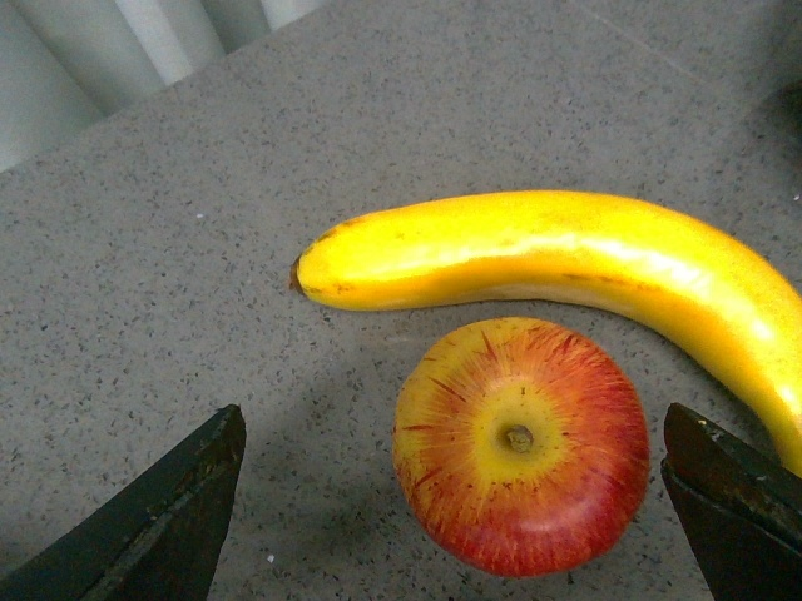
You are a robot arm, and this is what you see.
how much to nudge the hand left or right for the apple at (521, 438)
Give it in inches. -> 0.8 inches to the right.
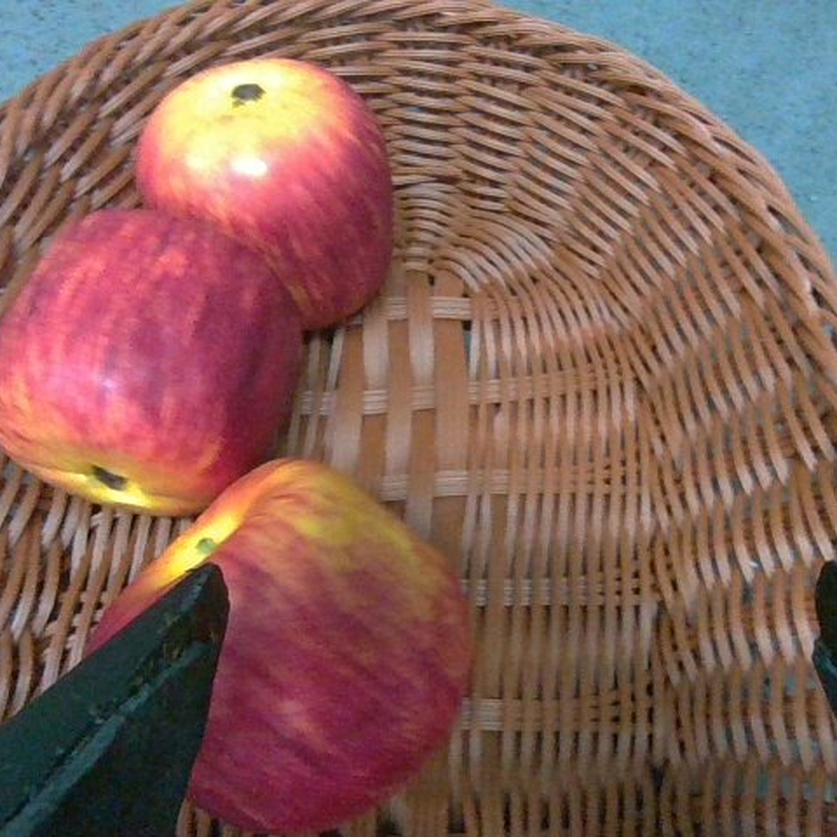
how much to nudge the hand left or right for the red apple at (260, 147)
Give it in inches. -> 2.1 inches to the left.
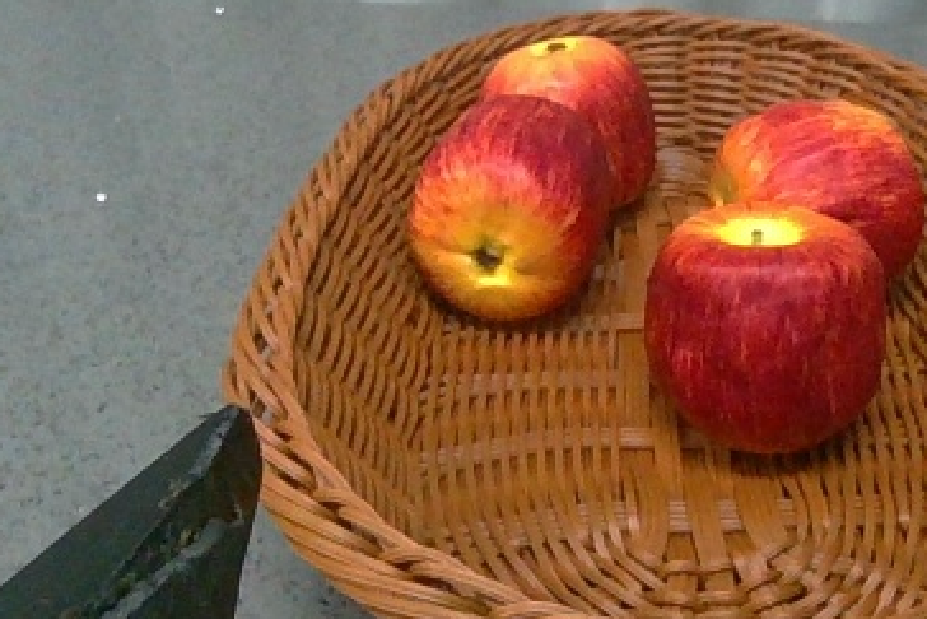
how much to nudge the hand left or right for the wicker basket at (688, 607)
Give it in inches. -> 0.7 inches to the right.
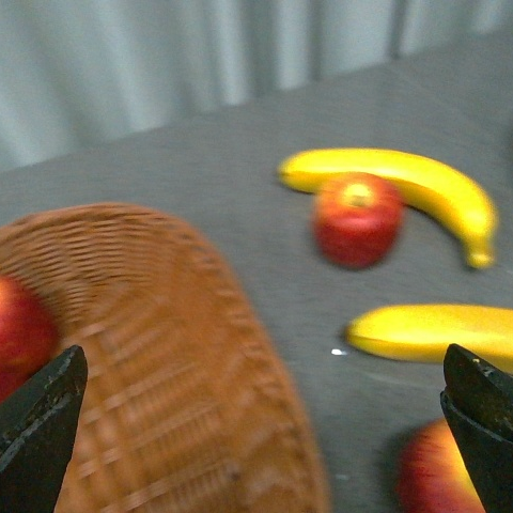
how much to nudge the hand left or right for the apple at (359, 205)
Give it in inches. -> 3.7 inches to the right.
